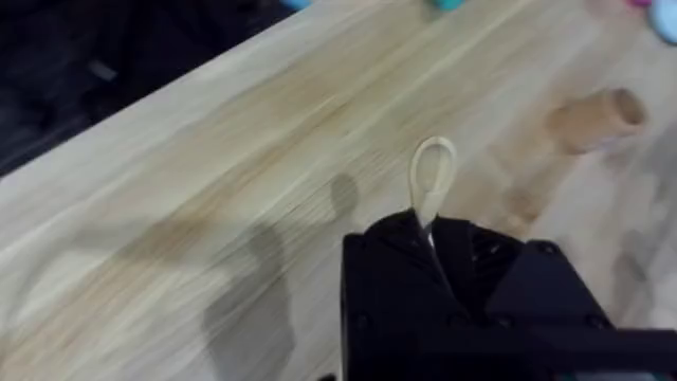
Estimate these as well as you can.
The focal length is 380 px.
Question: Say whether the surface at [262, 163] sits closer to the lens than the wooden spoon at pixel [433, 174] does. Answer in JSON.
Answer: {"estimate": false}

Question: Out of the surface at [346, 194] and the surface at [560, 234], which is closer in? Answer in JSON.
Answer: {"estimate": "surface at [346, 194]"}

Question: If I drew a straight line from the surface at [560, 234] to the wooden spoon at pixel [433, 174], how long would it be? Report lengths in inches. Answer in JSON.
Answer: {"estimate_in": 11.2}

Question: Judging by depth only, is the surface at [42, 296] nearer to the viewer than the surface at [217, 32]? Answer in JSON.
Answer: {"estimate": true}

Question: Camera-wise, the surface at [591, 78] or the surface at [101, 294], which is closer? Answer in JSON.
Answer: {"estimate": "surface at [101, 294]"}

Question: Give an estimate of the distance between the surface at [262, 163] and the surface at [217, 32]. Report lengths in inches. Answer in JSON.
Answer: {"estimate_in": 35.3}

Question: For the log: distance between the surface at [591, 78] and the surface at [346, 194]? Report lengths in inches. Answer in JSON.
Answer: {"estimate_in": 14.6}

